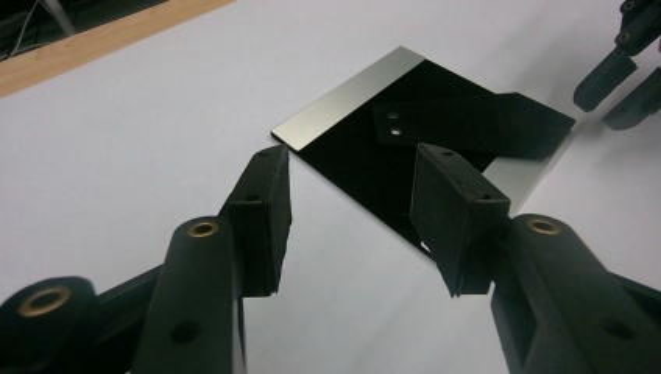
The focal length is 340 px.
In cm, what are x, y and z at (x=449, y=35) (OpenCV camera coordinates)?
(12.0, -15.4, 34.0)

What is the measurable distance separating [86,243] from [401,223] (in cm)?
18.6

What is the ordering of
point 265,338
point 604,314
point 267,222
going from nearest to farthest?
point 604,314
point 267,222
point 265,338

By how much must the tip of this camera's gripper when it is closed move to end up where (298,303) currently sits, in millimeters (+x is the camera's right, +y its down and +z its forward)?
(-22, 66, 71)

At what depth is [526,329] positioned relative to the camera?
68mm

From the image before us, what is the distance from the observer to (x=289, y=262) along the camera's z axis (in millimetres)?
192

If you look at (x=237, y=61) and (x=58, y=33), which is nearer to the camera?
(x=237, y=61)

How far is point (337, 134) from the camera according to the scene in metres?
0.25

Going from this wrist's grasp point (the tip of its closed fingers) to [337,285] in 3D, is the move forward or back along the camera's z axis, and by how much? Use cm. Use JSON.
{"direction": "forward", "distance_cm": 7.7}

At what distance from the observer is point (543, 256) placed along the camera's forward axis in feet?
0.22

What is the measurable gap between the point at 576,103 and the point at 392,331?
8.63 inches

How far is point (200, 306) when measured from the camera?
0.06m

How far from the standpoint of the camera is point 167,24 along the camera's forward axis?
368 millimetres

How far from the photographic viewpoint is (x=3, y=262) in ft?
0.61

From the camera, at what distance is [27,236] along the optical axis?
0.20 metres

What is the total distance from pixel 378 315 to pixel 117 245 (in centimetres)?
15.3

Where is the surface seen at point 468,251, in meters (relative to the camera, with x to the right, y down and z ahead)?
(0.034, 0.016, 0.085)

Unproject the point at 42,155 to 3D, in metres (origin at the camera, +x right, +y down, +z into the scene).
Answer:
(-0.200, -0.022, 0.234)

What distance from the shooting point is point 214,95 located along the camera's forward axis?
0.28 metres

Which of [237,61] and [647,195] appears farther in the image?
[237,61]

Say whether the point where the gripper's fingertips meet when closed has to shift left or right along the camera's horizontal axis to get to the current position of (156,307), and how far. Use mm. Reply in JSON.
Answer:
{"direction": "left", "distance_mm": 34}

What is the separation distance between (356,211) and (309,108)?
0.10 metres

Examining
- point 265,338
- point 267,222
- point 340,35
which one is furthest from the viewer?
point 340,35

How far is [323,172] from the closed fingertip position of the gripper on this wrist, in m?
0.12

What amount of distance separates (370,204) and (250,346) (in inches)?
4.16

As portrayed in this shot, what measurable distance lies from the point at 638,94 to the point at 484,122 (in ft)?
0.31

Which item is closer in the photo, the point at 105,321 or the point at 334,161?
the point at 105,321
